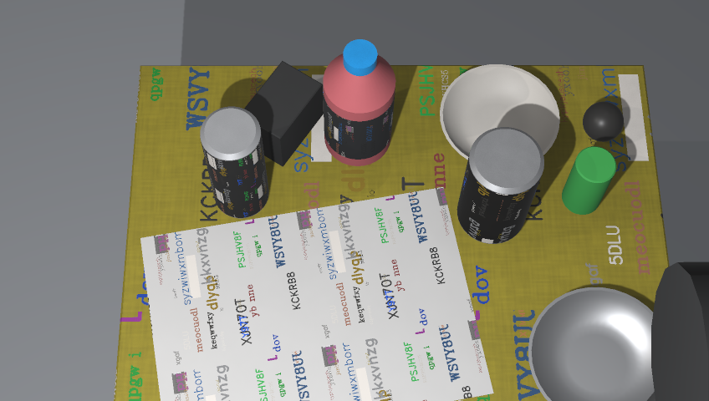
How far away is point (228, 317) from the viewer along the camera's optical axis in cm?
107.7

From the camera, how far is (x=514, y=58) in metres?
2.054

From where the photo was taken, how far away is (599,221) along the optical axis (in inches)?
44.16

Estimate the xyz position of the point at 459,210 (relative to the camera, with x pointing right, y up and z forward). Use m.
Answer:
(0.100, -0.009, 1.102)

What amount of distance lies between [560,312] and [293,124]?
0.305m

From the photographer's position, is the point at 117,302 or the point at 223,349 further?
the point at 117,302

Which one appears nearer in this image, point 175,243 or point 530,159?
point 530,159

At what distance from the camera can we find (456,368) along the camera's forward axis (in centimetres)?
105.9

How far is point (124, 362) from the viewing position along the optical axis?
3.471ft

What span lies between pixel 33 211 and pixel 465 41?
2.636 feet

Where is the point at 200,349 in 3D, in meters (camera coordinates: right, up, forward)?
(-0.142, -0.137, 1.064)

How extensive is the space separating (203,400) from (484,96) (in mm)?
411

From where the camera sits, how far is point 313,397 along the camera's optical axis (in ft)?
3.434

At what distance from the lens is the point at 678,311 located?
504 millimetres

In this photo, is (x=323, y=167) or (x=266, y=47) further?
(x=266, y=47)

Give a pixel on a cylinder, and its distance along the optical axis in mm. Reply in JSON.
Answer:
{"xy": [589, 180], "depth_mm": 1057}

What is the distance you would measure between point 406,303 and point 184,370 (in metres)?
0.214

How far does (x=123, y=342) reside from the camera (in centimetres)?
106.6
